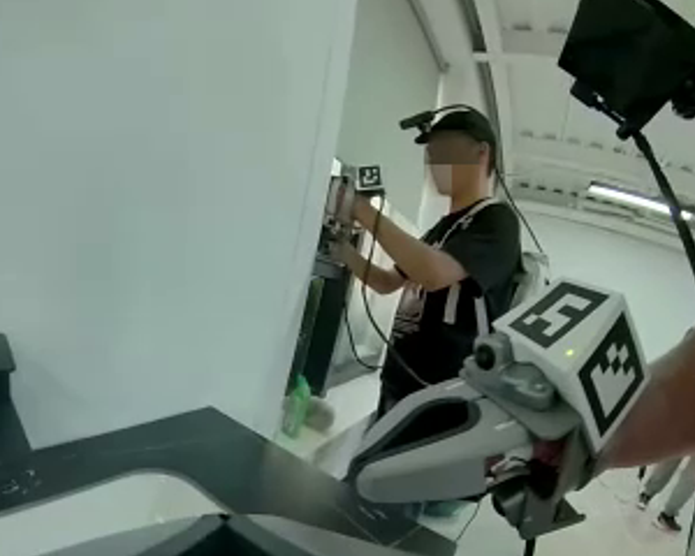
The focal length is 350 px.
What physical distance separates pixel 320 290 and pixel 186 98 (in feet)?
3.987

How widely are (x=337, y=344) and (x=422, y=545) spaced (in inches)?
50.35

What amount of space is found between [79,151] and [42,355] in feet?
0.837

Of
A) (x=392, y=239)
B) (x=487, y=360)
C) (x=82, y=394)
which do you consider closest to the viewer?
(x=487, y=360)

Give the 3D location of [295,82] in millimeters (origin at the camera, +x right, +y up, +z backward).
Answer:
(-83, 395, -684)

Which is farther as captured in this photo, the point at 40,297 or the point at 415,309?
the point at 415,309

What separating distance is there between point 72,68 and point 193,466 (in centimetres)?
53.5

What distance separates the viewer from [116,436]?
0.391 meters

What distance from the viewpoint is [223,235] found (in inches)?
22.41

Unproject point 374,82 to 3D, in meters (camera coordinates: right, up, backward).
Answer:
(0.135, 0.765, -1.382)

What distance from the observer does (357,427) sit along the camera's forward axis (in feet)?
4.816

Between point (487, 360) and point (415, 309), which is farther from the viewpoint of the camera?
point (415, 309)

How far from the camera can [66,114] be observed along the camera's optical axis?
304mm

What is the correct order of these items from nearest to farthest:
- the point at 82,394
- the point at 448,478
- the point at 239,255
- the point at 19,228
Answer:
the point at 448,478 < the point at 19,228 < the point at 82,394 < the point at 239,255

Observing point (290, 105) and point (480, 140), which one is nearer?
point (290, 105)

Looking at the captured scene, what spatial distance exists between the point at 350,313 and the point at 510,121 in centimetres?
237.9

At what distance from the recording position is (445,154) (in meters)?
0.994

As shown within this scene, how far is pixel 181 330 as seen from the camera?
1.677ft

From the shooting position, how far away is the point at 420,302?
37.77 inches

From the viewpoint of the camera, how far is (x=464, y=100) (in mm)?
2322

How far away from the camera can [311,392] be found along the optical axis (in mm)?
1603

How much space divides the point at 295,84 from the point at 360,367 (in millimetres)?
1702

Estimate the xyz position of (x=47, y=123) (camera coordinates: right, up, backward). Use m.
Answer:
(-0.307, 0.192, -0.286)
